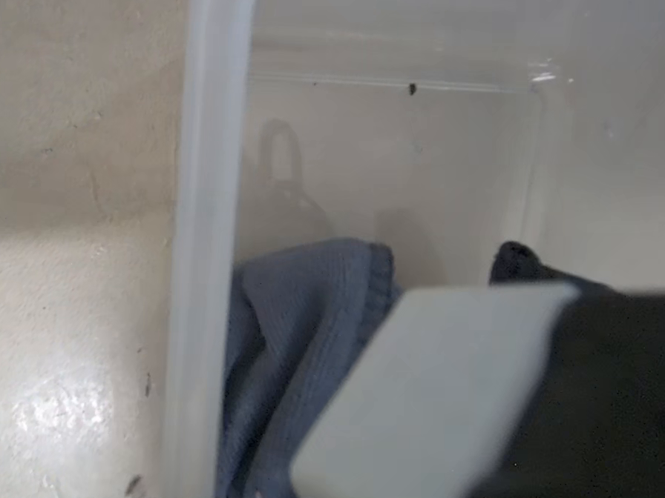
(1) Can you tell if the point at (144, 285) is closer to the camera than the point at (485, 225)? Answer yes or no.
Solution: yes
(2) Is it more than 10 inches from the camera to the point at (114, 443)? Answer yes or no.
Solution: no
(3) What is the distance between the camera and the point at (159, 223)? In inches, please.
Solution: The camera is 5.7 inches from the point at (159, 223).
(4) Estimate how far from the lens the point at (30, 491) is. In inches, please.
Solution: The depth is 5.6 inches.
